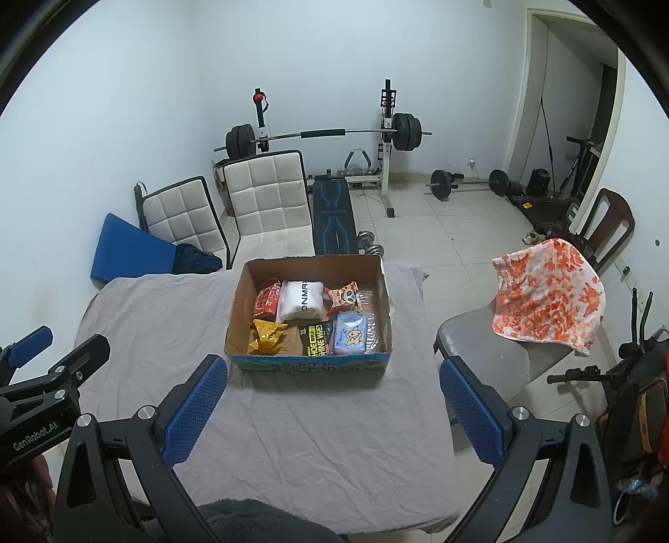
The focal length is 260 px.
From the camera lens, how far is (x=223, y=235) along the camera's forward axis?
1.23m

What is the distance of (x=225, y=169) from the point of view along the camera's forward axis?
105.1 cm

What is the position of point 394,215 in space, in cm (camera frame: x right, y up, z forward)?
(50.3, 54.7, 202.0)

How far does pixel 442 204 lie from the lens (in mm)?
2127

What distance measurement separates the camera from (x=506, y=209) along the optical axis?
2.10m

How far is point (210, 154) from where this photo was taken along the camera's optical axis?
5.820ft

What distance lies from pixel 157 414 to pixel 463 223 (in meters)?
2.29

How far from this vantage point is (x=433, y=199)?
217.4cm

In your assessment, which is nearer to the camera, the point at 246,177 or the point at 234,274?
the point at 234,274

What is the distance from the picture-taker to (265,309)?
584mm

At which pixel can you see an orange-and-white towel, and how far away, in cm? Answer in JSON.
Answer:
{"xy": [548, 293], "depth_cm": 68.2}

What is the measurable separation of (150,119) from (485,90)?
2.59 metres

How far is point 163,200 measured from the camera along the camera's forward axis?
100.7 cm

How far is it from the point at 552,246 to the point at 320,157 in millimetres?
1930

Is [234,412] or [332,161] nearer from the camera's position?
[234,412]

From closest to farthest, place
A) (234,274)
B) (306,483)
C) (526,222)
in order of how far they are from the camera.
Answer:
1. (306,483)
2. (234,274)
3. (526,222)

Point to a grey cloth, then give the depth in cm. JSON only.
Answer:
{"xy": [176, 318], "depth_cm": 64.0}

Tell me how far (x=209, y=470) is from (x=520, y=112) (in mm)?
3169

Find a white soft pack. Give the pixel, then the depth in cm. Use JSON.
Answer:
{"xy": [302, 302], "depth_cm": 58.3}

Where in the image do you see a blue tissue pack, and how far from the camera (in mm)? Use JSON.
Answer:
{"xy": [352, 334], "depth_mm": 551}

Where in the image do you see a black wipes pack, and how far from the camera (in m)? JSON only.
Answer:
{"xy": [316, 341], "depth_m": 0.568}

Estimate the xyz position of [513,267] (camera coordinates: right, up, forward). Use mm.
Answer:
(688, 58, 808)

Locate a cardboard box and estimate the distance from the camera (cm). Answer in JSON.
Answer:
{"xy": [243, 305], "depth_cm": 57.7}
